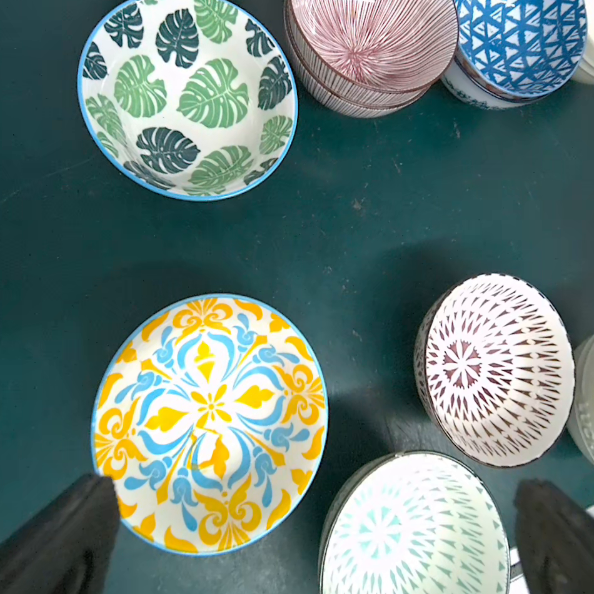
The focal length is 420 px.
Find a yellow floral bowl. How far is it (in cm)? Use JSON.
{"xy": [207, 423], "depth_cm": 25.5}
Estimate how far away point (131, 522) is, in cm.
19.8
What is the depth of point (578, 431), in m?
0.29
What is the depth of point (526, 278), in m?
0.35
